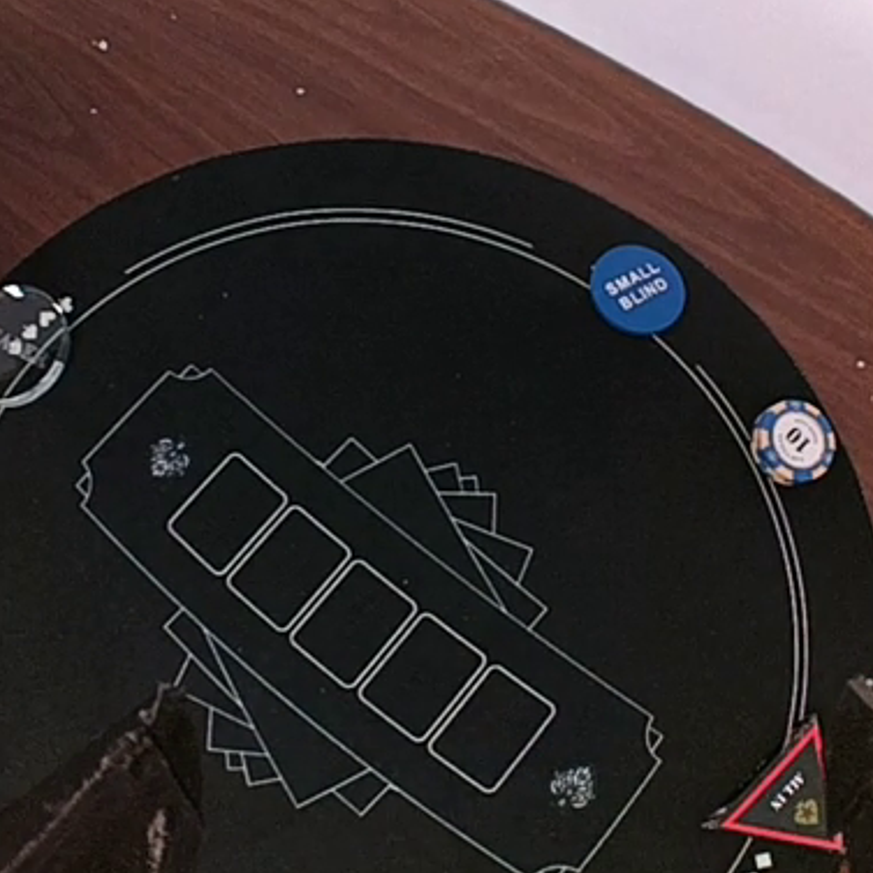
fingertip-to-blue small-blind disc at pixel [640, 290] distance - 30.7 centimeters
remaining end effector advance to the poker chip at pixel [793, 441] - 23.4 centimeters
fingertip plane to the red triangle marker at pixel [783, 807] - 10.9 centimeters
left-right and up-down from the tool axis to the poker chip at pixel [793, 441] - 12.9 centimeters to the right, then 10.1 centimeters down
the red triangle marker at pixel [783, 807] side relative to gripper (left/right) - Right
